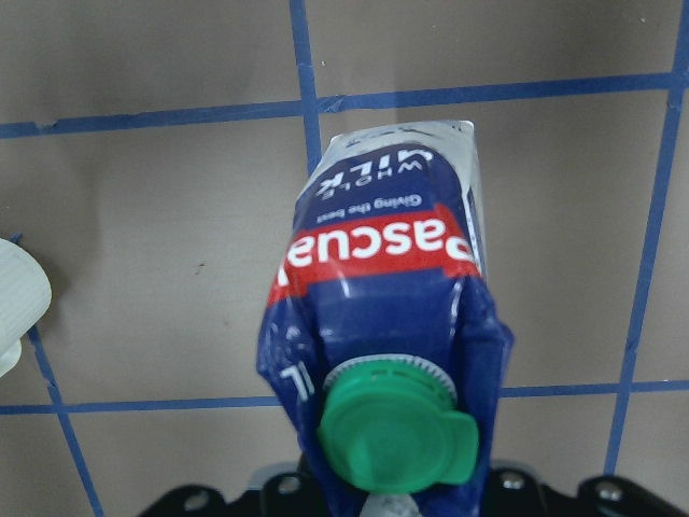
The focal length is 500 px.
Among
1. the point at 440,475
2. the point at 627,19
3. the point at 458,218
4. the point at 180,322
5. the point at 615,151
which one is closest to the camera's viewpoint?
the point at 440,475

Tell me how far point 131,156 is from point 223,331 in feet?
0.488

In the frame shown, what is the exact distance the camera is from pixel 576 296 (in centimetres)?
37.8

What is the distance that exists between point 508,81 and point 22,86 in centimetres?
32.2

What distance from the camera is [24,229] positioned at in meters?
0.376

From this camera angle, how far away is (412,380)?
4.47 inches

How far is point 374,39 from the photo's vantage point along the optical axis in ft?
1.033

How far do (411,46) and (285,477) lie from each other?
0.910ft

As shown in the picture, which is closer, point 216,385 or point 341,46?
point 341,46

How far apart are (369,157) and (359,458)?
9.6 centimetres

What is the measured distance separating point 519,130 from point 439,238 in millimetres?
237

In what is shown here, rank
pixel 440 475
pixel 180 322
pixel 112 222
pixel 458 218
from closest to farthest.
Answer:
pixel 440 475
pixel 458 218
pixel 112 222
pixel 180 322

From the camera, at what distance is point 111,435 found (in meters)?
0.450

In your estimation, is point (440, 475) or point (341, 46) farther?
point (341, 46)

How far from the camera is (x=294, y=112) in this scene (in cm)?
33.4

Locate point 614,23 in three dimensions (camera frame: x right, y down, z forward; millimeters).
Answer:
(164, -145, 306)

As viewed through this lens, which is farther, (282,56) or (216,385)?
(216,385)

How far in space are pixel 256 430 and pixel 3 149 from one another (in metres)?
0.294

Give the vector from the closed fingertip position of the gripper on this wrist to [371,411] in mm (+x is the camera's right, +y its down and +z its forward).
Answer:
(-6, -23, -49)

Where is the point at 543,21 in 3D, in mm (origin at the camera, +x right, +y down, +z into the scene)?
(121, -146, 307)

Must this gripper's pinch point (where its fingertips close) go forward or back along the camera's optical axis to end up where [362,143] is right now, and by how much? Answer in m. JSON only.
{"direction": "forward", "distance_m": 0.026}

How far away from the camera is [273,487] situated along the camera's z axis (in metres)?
0.112

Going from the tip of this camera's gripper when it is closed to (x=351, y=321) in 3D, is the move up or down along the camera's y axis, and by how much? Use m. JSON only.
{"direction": "up", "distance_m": 0.042}

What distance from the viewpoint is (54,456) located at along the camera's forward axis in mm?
462

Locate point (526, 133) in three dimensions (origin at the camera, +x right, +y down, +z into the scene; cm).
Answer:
(12.0, -8.4, 33.3)

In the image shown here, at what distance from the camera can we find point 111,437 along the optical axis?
0.451m

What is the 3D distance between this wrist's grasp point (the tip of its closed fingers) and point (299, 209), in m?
0.078
